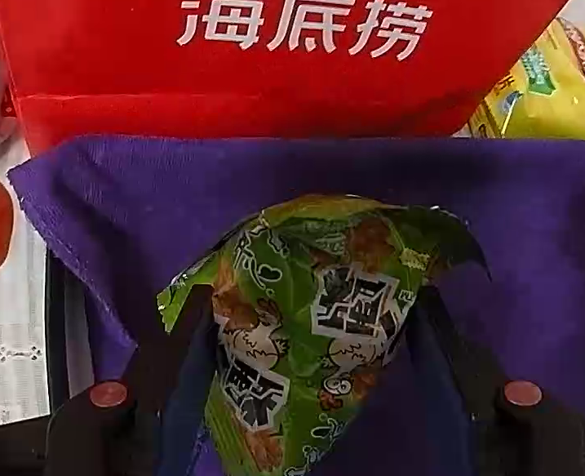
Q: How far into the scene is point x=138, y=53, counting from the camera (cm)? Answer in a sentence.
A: That's 16.7 centimeters.
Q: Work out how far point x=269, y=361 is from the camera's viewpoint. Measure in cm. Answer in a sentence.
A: I'd say 10.5 centimeters.
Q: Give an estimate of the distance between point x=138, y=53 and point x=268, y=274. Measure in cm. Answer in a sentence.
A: The distance is about 10.8 centimeters.
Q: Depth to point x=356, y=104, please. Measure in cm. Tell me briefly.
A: About 21.4 centimeters.
